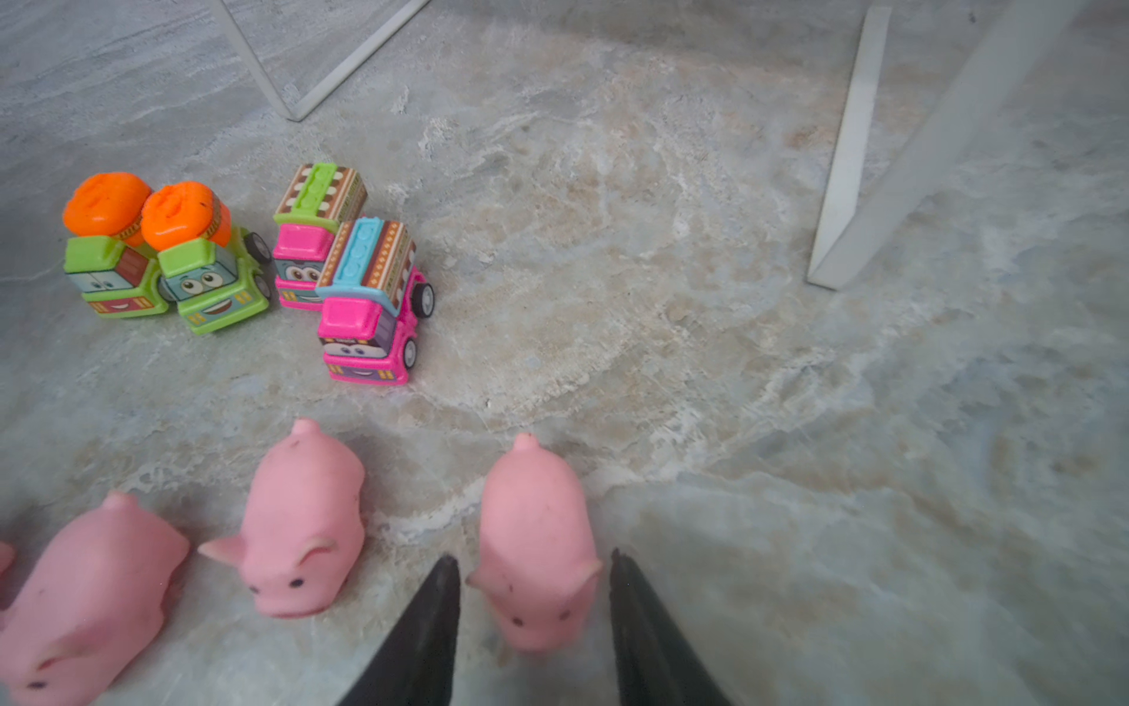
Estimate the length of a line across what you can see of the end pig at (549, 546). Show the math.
Real size ≈ 2.7 cm
Opposite edges: (479, 534), (597, 555)
Apparent size = √((597 − 479)² + (555 − 534)²) = 120 px
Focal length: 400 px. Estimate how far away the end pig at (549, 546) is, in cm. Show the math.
Distance = focal length × real size ÷ apparent size = 400 × 2.7 ÷ 120 = 9.0 cm
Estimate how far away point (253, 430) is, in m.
0.146
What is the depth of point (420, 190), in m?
0.196
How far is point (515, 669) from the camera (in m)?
0.108
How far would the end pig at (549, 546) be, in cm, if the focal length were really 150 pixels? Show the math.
Distance = focal length × real size ÷ apparent size = 150 × 2.7 ÷ 120 = 3.4 cm
